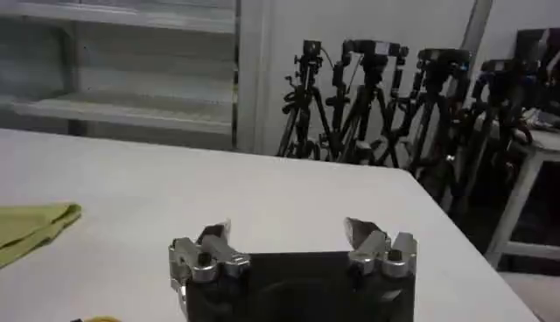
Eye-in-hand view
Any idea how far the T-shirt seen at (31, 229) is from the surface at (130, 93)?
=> 1.29m.
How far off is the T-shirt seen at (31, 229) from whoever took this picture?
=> 0.36m.
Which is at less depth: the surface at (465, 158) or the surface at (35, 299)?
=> The surface at (35, 299).
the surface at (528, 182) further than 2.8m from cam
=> No.
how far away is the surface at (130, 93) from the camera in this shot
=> 1.48m.
